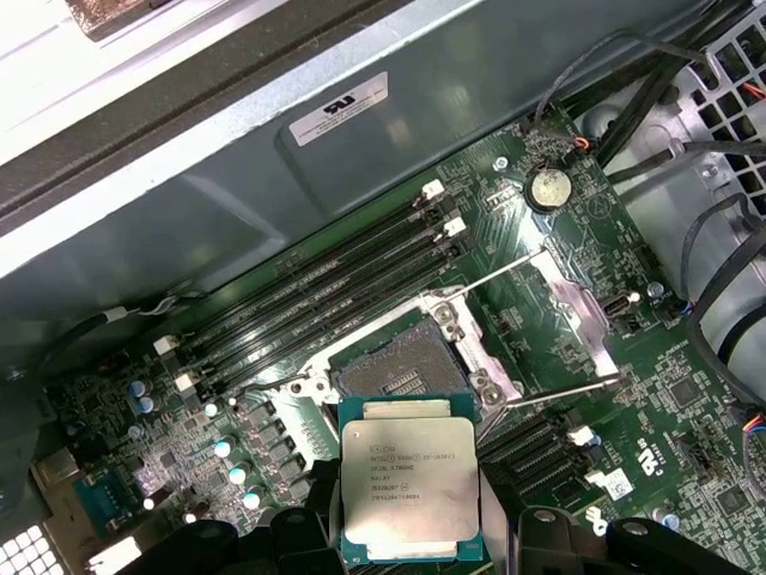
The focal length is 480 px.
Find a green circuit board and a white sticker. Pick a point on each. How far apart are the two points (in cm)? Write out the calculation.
Green circuit board: pixel (668, 454), depth ≈ 23.5 cm
White sticker: pixel (328, 116), depth ≈ 13.2 cm
Gap in the image plane ≈ 20.5 cm
Depth gap = 23.5 − 13.2 = 10.3 cm
Straight-line distance = √(gap in the image plane² + depth gap²) = √(20.5² + 10.3²) = 22.9 cm
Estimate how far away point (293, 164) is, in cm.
15.0
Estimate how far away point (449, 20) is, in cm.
9.6
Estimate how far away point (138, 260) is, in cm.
15.9
